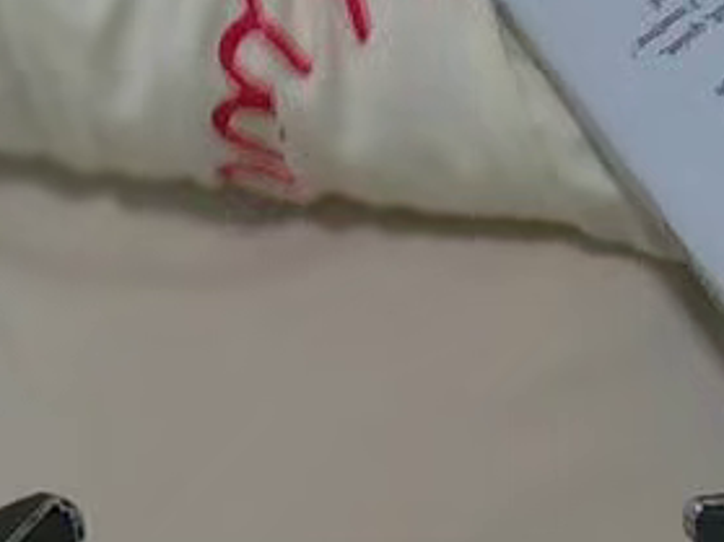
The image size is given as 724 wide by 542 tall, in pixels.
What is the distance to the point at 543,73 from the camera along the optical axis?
0.589ft

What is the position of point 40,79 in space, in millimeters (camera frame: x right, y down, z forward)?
(-70, -41, 231)

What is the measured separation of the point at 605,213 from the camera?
18.2 centimetres

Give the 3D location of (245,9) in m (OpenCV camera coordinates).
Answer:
(-0.022, -0.050, 0.206)

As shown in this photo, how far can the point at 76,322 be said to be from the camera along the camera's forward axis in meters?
0.24

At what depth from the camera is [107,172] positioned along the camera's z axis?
10.44 inches

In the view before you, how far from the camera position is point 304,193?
8.64 inches

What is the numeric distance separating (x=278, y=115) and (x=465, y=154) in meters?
0.04

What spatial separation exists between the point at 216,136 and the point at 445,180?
5.1cm

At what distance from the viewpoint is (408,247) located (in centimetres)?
21.2

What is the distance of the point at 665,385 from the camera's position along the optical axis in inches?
6.62

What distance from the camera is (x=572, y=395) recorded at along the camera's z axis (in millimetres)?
176

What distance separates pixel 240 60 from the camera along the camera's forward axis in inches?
8.23

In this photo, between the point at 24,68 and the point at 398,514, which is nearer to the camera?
the point at 398,514

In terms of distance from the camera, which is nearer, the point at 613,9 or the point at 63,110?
the point at 613,9

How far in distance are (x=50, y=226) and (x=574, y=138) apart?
14.2 cm

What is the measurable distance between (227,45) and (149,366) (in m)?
0.07

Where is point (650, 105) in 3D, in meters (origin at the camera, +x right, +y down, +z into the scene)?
(0.044, -0.025, 0.166)

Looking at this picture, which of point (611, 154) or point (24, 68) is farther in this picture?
point (24, 68)

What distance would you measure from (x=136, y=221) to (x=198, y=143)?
3.8 cm
